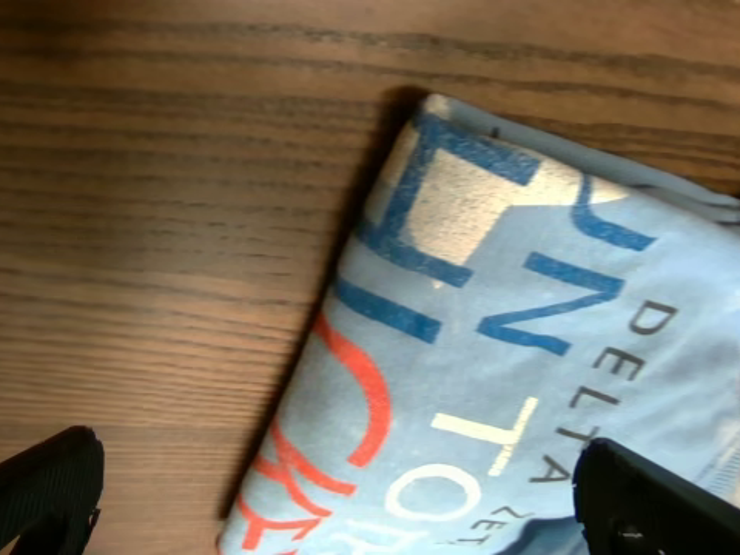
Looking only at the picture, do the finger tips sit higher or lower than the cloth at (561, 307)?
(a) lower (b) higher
a
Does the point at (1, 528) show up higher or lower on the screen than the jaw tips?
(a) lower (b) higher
a
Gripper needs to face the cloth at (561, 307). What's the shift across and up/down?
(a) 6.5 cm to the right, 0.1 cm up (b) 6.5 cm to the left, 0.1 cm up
a
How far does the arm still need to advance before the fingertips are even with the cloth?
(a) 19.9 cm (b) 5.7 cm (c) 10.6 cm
b
